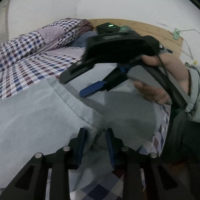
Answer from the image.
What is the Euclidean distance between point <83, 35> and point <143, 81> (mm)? 1053 millimetres.
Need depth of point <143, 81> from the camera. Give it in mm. 138 millimetres.
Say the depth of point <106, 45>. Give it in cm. 10.5 centimetres.
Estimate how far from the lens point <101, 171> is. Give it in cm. 9.9 centimetres.
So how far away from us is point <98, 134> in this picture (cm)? 13.1 centimetres.
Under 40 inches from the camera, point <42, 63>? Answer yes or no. Yes.
